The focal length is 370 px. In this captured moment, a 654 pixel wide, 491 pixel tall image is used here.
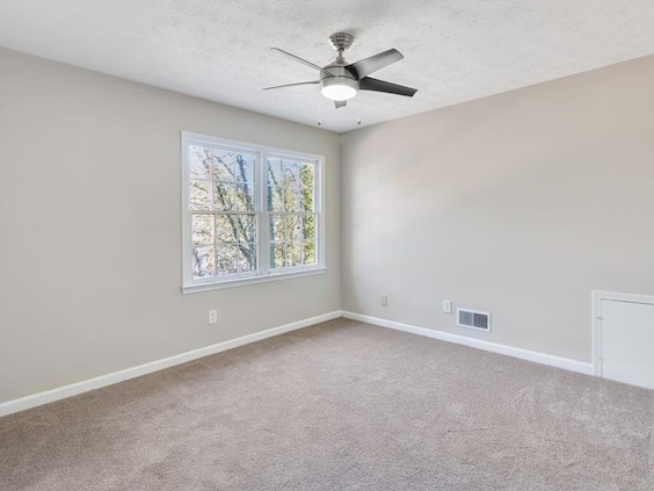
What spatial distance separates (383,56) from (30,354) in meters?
3.16

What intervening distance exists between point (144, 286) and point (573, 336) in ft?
12.5

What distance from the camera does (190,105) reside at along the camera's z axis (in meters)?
3.55

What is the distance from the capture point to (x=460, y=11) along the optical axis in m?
2.12

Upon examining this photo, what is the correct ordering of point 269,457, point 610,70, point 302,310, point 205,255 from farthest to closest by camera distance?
1. point 302,310
2. point 205,255
3. point 610,70
4. point 269,457

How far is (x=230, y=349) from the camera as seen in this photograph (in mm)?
3843

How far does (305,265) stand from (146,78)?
2614 millimetres

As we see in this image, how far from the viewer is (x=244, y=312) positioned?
4015 mm

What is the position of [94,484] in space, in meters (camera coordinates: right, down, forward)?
(-1.17, 1.21, 1.91)

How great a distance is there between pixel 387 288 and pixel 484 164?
6.02 feet

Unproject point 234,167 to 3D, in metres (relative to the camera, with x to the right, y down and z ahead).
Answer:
(-0.98, -0.83, 3.97)

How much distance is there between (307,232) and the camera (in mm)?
4758

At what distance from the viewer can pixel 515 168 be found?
342cm

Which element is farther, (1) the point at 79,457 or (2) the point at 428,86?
(2) the point at 428,86

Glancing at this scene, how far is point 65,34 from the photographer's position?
2427 millimetres

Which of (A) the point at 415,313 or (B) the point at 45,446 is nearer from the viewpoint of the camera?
(B) the point at 45,446

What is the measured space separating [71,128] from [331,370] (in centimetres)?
286

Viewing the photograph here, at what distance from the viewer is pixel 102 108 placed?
302 cm

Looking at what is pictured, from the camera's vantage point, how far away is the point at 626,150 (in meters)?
2.80

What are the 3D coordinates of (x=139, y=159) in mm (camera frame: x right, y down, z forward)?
(-1617, -744, 3240)

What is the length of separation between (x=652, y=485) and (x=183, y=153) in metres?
4.00

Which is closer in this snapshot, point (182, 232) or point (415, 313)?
point (182, 232)

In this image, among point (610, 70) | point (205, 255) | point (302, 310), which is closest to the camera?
point (610, 70)
